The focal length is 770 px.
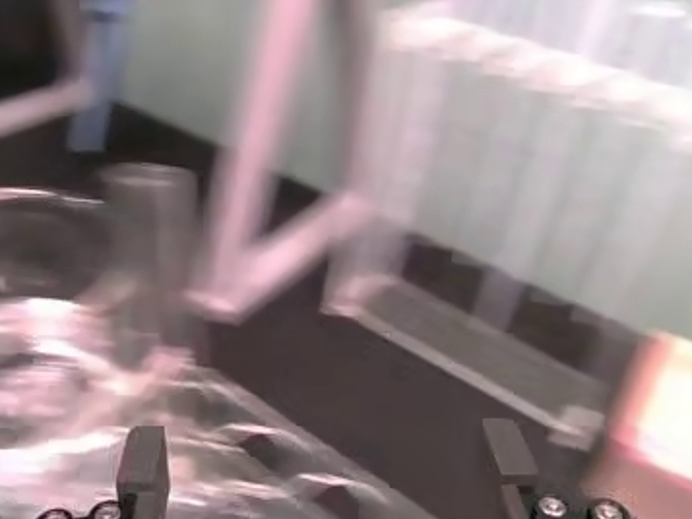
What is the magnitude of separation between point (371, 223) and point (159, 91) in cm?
70.8

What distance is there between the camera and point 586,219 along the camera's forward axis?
2.691 ft

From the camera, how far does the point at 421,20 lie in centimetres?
37.5

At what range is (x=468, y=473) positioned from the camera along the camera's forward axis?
0.39 meters

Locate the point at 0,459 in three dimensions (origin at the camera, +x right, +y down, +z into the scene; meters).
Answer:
(-0.141, 0.082, 0.303)

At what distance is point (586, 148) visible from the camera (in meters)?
0.77

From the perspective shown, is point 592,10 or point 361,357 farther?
point 361,357

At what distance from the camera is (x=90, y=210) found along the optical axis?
0.33 metres

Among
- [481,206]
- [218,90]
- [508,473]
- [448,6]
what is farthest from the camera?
[218,90]

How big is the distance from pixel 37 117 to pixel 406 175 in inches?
14.49

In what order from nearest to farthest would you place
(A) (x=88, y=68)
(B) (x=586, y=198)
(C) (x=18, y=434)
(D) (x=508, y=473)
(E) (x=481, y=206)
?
(D) (x=508, y=473) < (C) (x=18, y=434) < (A) (x=88, y=68) < (B) (x=586, y=198) < (E) (x=481, y=206)

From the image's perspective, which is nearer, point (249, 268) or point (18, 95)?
point (249, 268)

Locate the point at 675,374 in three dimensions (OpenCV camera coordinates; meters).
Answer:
(0.162, 0.057, 0.401)

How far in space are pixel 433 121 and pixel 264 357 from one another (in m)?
0.16

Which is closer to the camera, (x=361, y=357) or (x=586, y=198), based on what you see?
(x=361, y=357)

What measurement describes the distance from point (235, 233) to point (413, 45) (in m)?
0.14

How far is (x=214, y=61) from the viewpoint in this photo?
38.95 inches

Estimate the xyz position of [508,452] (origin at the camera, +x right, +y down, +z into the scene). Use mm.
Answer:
(32, 38, 160)

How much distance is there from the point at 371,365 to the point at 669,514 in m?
0.16

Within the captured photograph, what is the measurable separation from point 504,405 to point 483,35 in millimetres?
200

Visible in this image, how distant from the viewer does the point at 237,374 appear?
0.42 metres

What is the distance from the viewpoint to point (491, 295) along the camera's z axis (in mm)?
521

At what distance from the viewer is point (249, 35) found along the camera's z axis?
945 mm
